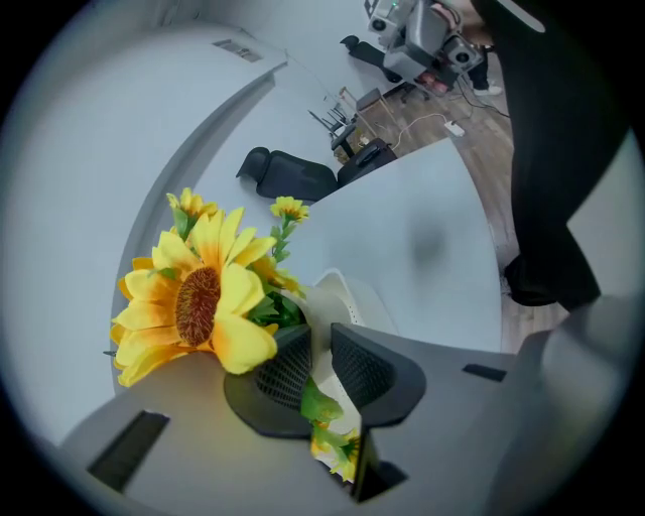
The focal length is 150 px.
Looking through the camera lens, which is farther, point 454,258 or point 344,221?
point 344,221

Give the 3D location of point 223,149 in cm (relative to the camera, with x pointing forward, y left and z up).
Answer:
(77.2, 63.4, 68.1)

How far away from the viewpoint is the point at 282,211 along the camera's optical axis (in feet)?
0.432

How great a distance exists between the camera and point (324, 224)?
587 mm

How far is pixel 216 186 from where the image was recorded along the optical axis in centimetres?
73.8

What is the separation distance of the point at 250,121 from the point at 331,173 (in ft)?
2.618

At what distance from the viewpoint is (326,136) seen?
5.193ft

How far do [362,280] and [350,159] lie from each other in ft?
3.444

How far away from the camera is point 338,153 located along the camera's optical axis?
163.0 cm

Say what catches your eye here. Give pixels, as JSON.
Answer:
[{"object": "white pot", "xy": [341, 294]}]

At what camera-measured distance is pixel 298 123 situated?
50.97 inches

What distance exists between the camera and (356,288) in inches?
10.93

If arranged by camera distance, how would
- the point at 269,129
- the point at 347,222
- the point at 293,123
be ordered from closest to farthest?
the point at 347,222
the point at 269,129
the point at 293,123

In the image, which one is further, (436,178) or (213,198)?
(213,198)

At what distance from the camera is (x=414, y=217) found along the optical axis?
32.4 centimetres

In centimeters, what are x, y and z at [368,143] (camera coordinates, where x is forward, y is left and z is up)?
(91.5, -33.9, 78.6)

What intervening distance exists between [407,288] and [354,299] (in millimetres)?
144

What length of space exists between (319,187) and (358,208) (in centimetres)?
59.6
